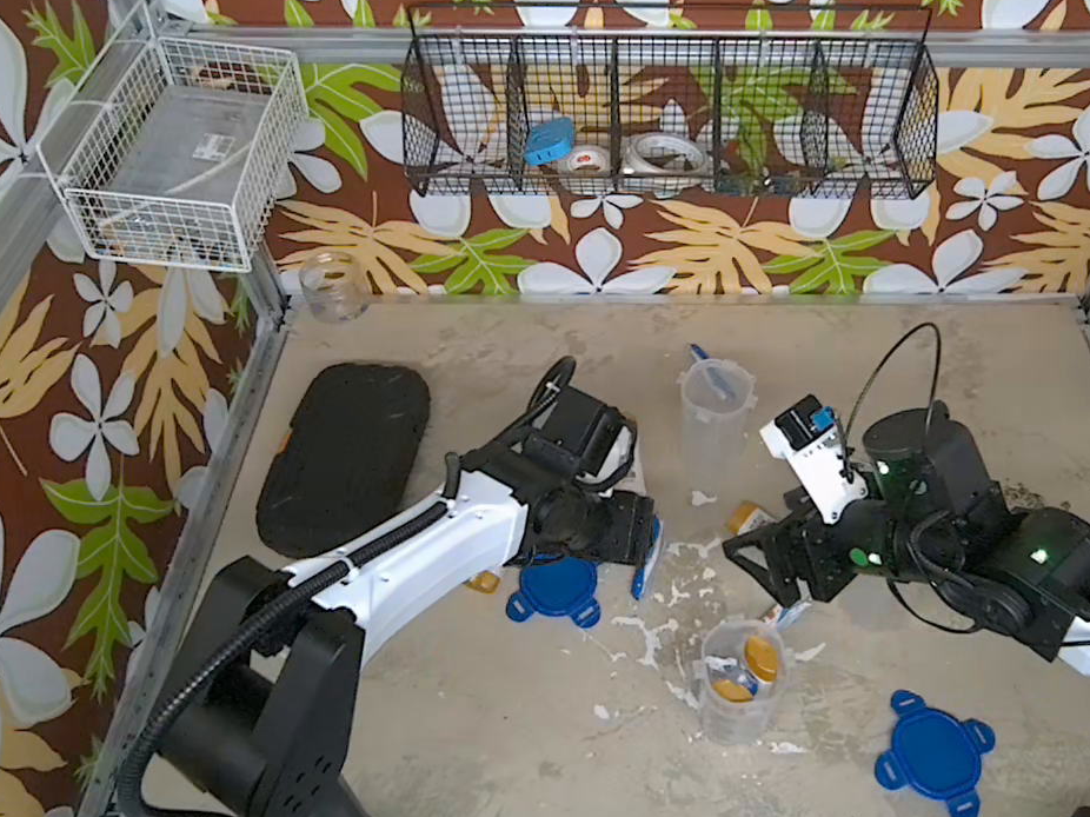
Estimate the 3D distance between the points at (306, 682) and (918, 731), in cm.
63.3
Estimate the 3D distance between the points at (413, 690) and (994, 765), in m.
0.58
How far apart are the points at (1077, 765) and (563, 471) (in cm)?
59.1
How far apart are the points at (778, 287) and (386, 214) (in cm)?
56.1
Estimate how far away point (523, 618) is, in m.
0.93
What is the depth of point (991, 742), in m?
0.85
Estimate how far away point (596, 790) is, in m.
0.83
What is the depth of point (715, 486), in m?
1.04
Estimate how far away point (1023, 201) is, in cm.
114.6
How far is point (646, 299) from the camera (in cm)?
127.4
